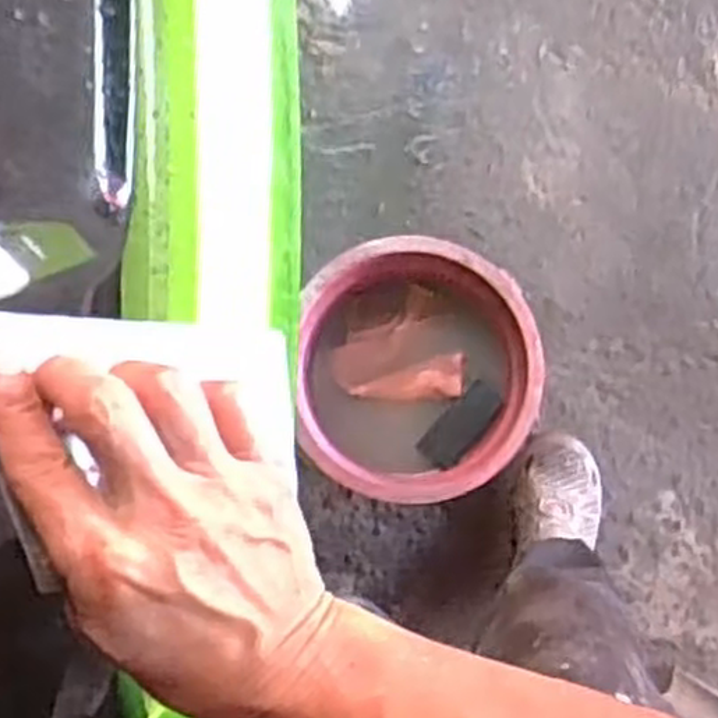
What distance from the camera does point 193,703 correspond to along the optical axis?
344 millimetres

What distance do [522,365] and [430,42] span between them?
498mm

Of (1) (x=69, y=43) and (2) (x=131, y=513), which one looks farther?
(1) (x=69, y=43)

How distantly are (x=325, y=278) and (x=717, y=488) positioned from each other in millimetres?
603

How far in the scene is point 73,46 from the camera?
532mm

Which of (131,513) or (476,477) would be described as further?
(476,477)

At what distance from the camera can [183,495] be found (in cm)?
33.4

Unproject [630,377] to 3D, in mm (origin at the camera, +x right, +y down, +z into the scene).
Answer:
(361, 24, 1323)

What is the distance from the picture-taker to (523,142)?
1.359 meters

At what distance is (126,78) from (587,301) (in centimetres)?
88.0

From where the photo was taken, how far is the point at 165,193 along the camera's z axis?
0.641 metres

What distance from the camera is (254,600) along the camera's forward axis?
1.130 ft

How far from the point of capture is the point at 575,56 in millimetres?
1361

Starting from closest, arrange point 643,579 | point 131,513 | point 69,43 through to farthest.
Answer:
1. point 131,513
2. point 69,43
3. point 643,579

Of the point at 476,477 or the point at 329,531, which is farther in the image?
the point at 329,531

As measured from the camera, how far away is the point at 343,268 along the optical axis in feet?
3.686

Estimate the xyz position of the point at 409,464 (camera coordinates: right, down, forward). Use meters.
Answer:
(0.060, 0.124, 1.179)

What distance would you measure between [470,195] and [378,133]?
14.3 centimetres

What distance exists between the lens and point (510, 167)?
4.460ft

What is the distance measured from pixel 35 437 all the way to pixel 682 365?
1.120 m

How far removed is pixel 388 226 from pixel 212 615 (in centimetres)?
105.6

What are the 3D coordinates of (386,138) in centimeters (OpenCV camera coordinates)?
(4.0, -28.3, 136.2)

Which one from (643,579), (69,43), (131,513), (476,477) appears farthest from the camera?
(643,579)
